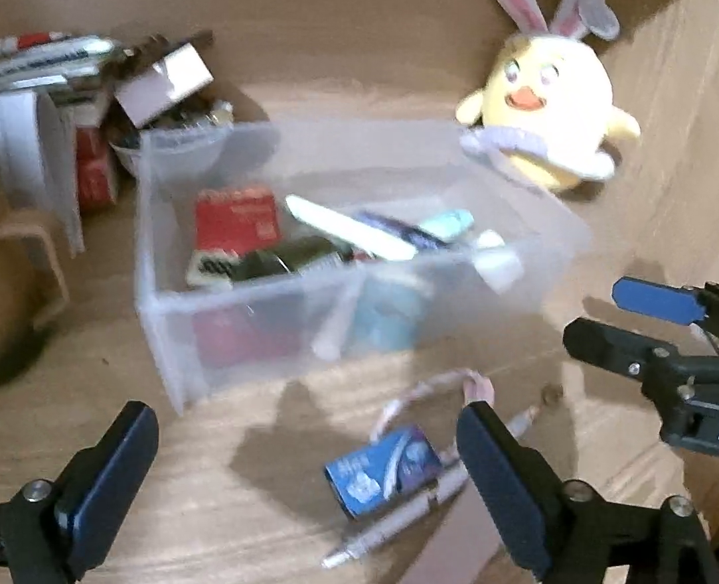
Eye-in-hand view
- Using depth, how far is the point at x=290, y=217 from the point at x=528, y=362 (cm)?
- Approx. 20.3 cm.
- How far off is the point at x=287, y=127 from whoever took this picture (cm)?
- Approx. 26.6 cm.
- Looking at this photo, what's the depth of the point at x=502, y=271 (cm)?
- Approx. 21.5 cm.
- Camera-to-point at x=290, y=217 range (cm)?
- Approx. 30.9 cm.
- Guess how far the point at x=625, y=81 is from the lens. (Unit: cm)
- Approx. 35.0 cm.
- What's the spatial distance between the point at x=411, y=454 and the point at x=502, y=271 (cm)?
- Approx. 10.8 cm.
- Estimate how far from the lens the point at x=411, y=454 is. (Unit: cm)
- Approx. 17.5 cm.
